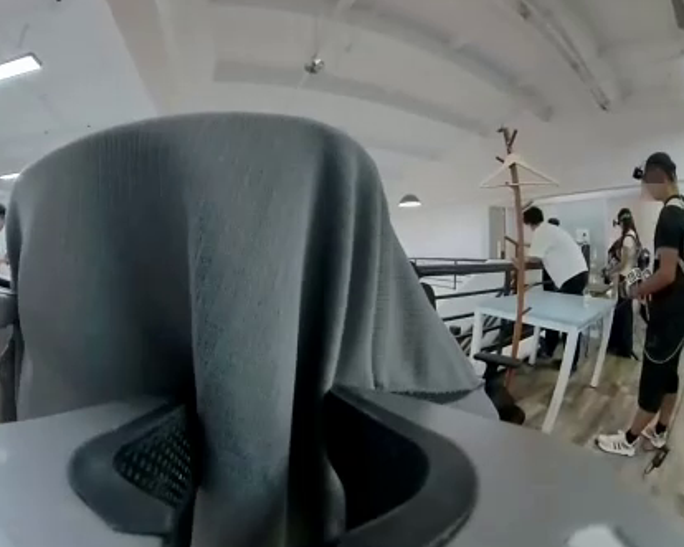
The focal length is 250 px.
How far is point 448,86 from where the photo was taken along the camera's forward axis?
341.2 centimetres

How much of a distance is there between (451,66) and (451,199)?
3.515 meters

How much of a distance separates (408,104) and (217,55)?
322.7 cm

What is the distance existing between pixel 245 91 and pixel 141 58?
2.943 meters

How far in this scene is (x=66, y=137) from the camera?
2.592 m

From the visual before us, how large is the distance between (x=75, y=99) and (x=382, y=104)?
5163 mm

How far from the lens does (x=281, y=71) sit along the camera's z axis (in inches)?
110.49

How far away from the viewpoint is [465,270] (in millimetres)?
1922

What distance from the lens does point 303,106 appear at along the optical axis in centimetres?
379.0

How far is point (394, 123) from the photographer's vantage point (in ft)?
15.065

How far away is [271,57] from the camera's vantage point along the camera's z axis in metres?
2.476

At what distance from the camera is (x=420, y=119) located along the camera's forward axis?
449.7 centimetres

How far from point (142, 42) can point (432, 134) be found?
18.613 feet

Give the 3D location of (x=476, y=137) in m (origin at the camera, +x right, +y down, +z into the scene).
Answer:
(3.178, -2.942, 5.179)

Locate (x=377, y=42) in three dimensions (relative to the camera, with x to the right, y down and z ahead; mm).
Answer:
(612, -2776, 2444)

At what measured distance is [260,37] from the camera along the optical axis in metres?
2.093

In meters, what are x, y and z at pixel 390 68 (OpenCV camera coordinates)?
(0.845, -2.825, 2.984)

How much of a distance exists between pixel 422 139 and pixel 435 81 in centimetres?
209.8
